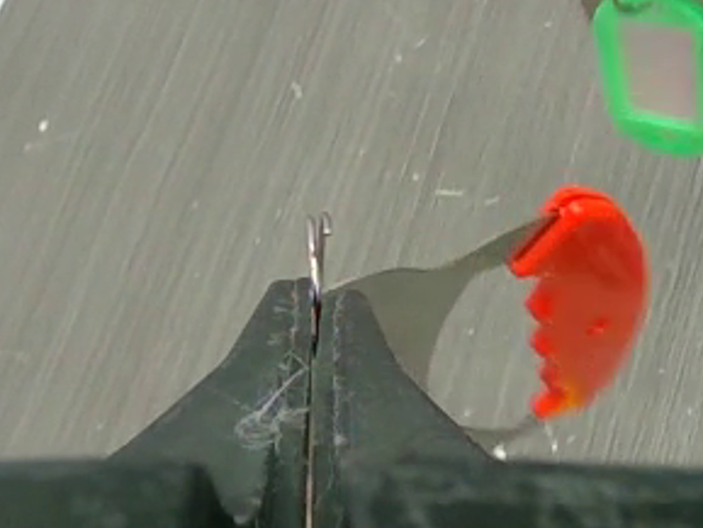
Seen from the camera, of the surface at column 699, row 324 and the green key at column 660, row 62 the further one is the surface at column 699, row 324.
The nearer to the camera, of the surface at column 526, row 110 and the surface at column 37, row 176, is the surface at column 526, row 110.
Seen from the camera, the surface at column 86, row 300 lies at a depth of 63.6 cm.
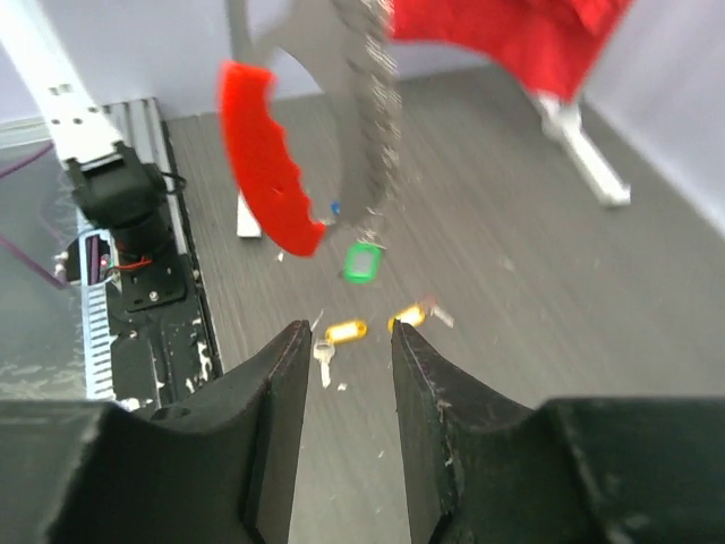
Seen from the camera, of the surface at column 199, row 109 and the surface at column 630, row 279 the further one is the surface at column 199, row 109.
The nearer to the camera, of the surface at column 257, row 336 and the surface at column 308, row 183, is the surface at column 257, row 336.
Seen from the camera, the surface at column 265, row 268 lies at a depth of 55.8 cm.
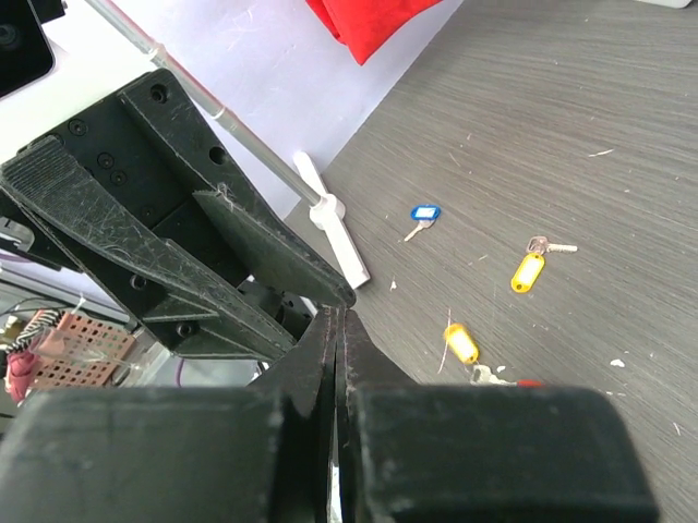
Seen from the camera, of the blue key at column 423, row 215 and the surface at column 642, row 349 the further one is the blue key at column 423, row 215.
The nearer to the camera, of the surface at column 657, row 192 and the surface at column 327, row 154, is the surface at column 657, row 192.
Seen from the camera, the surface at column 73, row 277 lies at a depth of 77.4 cm.
